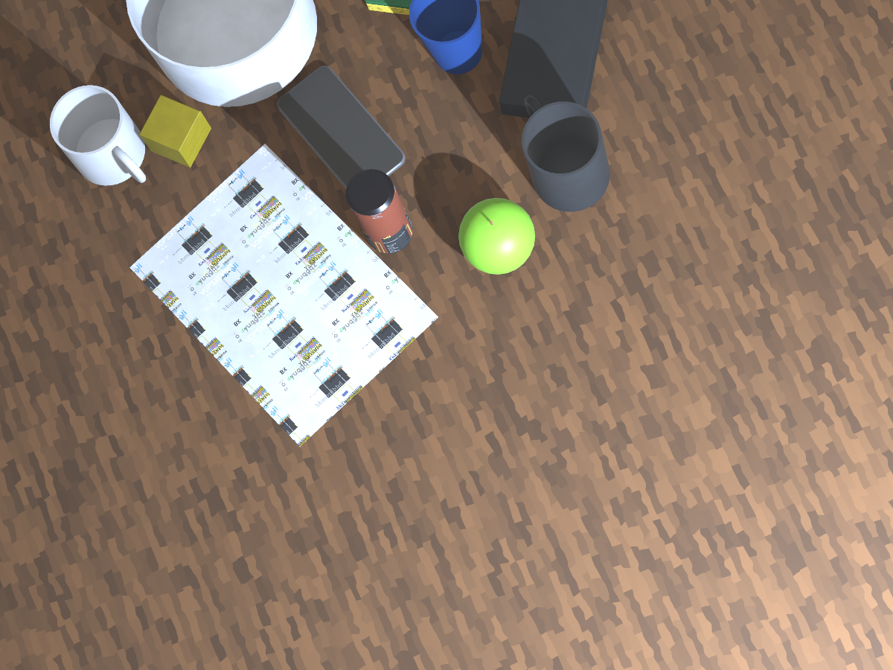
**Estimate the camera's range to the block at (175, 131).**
~2.71 m

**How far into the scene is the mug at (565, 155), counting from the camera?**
~2.69 m

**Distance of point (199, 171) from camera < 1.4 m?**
No

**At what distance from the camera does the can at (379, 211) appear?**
~2.56 m

